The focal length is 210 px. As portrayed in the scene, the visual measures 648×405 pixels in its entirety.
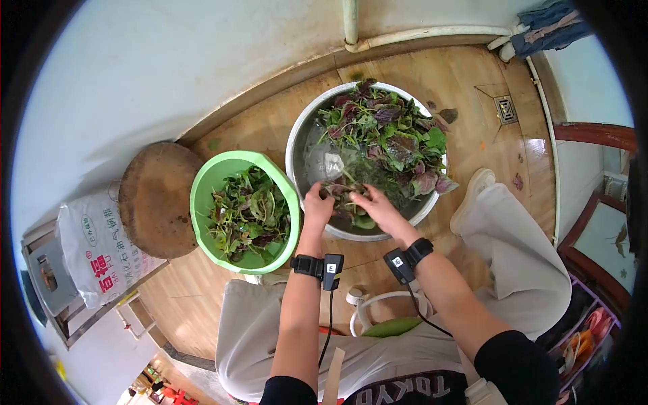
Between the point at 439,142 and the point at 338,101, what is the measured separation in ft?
0.832

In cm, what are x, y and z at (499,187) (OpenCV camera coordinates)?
(39.0, -4.1, 35.6)

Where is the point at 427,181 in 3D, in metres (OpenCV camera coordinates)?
(0.211, -0.052, 0.409)

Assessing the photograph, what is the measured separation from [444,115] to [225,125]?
67.8cm

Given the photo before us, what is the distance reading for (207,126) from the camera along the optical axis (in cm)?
53.2

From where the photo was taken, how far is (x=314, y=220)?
39.9cm

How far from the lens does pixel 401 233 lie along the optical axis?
1.268 ft

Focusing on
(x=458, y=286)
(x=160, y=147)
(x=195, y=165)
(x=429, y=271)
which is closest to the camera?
(x=458, y=286)

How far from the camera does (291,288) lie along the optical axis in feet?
1.154

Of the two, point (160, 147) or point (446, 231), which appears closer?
point (160, 147)

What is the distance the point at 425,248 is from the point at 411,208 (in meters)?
0.223

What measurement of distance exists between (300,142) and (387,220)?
0.277 meters

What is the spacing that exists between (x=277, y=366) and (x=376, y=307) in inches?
19.77

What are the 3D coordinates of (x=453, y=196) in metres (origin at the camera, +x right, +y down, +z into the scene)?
(0.372, -0.029, 0.545)

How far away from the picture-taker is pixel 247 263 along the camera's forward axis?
1.950ft

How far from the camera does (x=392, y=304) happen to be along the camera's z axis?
2.142ft

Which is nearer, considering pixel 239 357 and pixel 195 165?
pixel 239 357

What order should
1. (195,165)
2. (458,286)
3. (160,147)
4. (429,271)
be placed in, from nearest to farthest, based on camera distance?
(458,286), (429,271), (160,147), (195,165)

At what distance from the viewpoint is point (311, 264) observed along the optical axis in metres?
0.367

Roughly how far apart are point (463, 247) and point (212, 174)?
0.833 meters

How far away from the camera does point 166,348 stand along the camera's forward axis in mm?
1008

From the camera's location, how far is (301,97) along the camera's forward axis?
0.539 m
